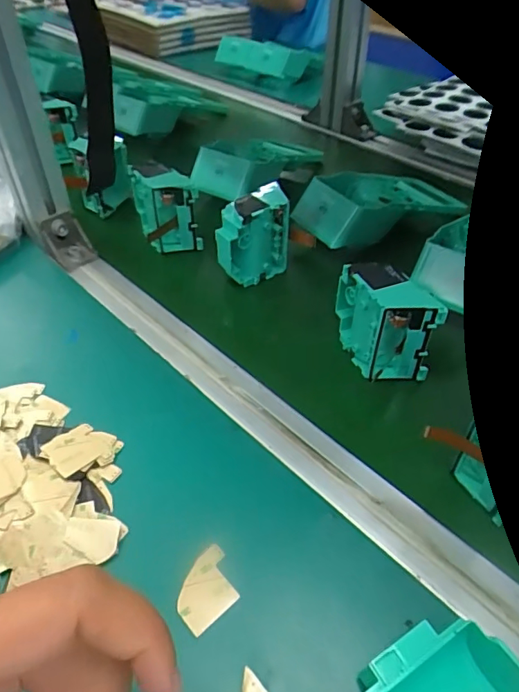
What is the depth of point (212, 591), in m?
0.27
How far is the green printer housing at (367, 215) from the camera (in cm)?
53.0
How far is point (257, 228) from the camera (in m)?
0.45
